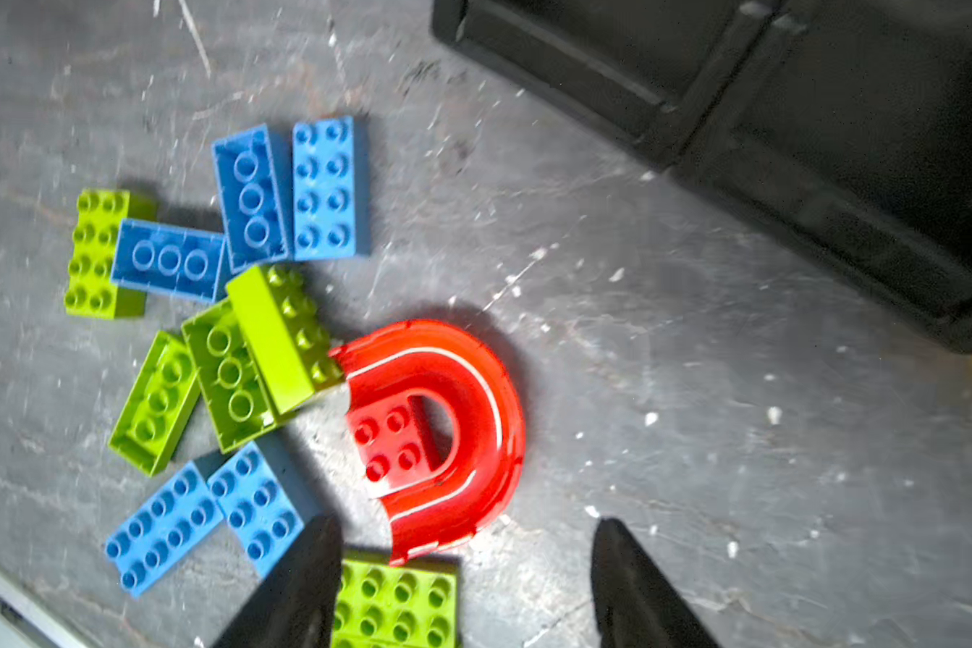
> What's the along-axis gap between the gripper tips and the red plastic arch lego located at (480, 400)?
Around 10.9 centimetres.
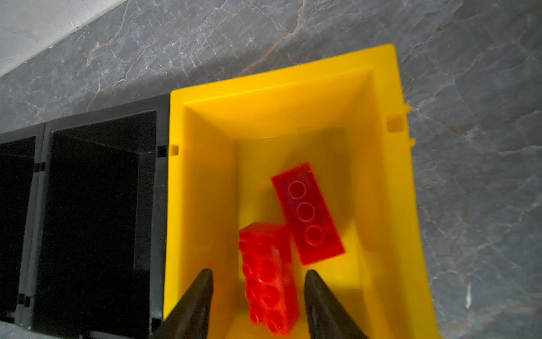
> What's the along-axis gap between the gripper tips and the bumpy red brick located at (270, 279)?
Around 1.3 centimetres.
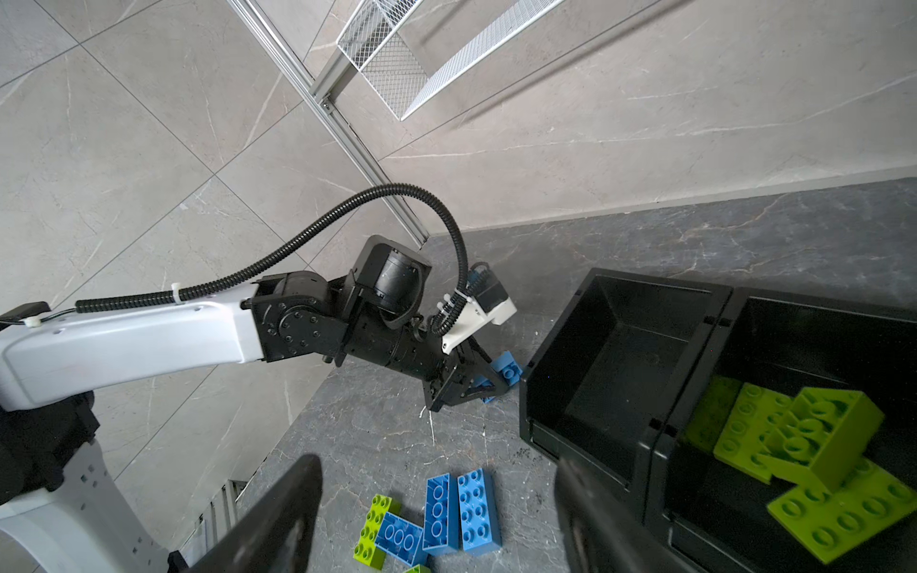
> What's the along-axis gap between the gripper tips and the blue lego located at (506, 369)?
Around 25.8 centimetres.
